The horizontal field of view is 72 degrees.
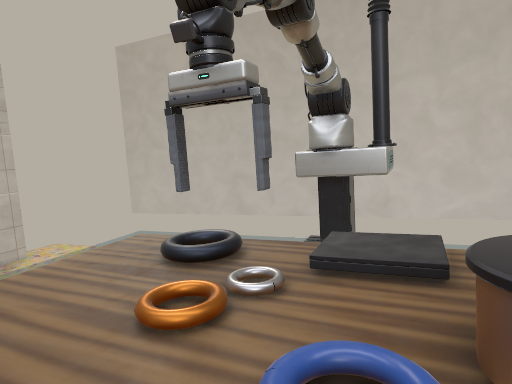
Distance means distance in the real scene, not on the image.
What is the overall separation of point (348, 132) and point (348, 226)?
293 mm

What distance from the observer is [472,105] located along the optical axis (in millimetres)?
4146

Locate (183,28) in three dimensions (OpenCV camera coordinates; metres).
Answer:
(-0.085, -0.193, 0.413)

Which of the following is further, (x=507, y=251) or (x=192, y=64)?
(x=192, y=64)

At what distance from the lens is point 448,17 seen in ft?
13.561

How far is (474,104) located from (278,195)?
2747 millimetres

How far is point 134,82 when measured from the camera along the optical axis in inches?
242.33

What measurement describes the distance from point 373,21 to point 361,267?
2.845 ft

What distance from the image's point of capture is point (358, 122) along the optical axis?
4.698 m

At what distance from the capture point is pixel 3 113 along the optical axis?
11.797 feet

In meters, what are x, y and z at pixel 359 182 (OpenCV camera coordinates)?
(1.414, -0.130, 4.792)

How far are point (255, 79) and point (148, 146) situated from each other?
6.060 m

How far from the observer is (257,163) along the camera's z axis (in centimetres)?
48.4

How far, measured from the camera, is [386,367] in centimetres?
28.1

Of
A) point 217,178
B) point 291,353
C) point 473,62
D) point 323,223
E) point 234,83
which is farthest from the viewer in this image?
point 217,178

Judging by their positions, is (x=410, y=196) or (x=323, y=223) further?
(x=410, y=196)

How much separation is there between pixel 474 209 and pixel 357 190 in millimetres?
1399

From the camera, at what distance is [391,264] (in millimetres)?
516

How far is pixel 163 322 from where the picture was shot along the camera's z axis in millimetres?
400

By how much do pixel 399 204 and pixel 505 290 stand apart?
4.685 metres

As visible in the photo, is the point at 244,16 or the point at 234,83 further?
the point at 244,16

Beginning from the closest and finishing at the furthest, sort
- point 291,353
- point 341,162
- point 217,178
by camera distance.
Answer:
point 291,353, point 341,162, point 217,178

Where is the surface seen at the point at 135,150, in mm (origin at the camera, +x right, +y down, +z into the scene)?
(-2178, -750, 6340)
